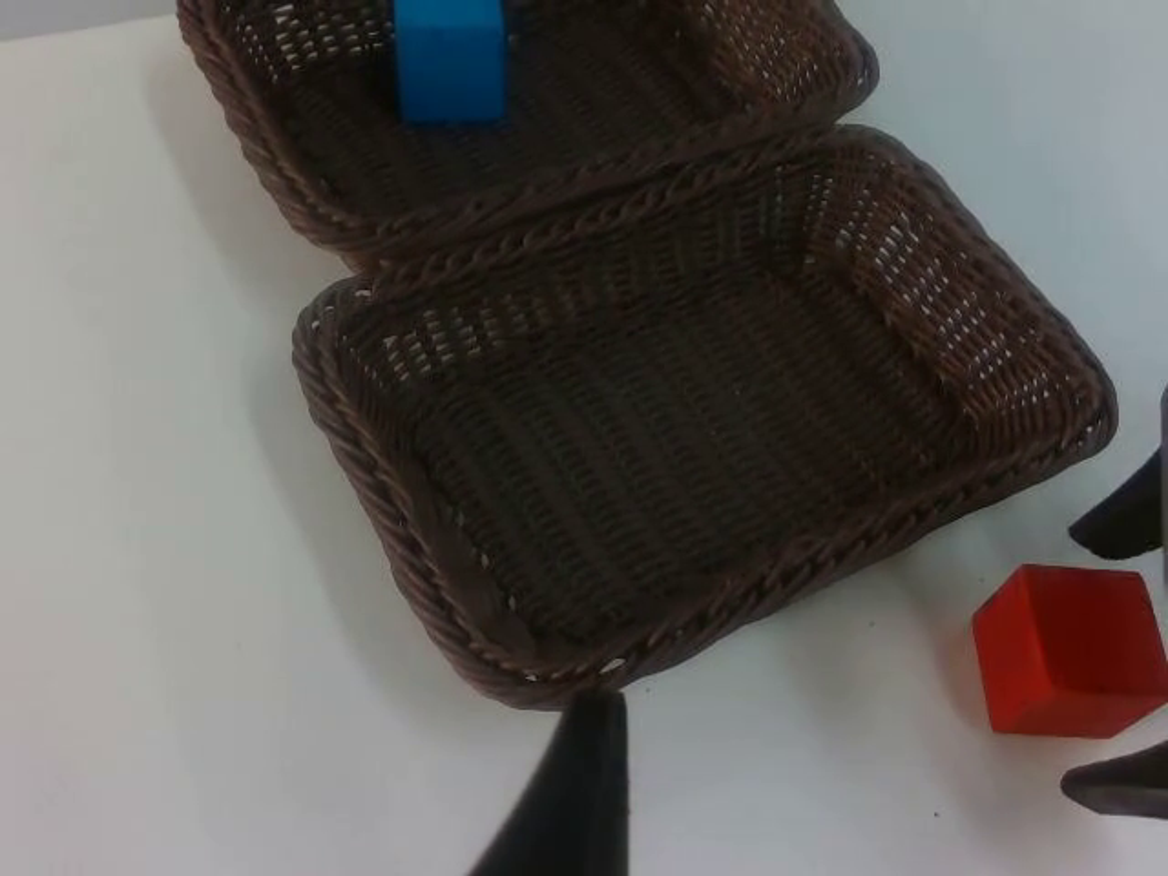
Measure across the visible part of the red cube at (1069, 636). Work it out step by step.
True size: about 6.5 cm
Edges: (1069, 568), (1069, 736)
Size in pixels = 736 - 568 = 168 px
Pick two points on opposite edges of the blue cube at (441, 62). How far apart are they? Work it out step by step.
True size: about 5.0 cm
Edges: (396, 62), (504, 62)
Size in pixels = 504 - 396 = 108 px
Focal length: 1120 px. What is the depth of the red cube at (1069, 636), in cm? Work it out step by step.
Depth = focal length * true size / size in pixels = 1120 * 6.5 / 168 = 43.3 cm
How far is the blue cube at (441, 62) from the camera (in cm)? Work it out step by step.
Depth = focal length * true size / size in pixels = 1120 * 5.0 / 108 = 51.9 cm
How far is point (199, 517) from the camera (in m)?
0.449
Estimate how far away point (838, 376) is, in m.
0.506
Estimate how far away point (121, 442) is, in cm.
46.3
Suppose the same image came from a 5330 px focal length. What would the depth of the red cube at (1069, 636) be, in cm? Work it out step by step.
Depth = focal length * true size / size in pixels = 5330 * 6.5 / 168 = 206.2 cm
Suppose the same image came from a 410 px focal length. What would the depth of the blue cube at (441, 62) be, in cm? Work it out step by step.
Depth = focal length * true size / size in pixels = 410 * 5.0 / 108 = 19.0 cm
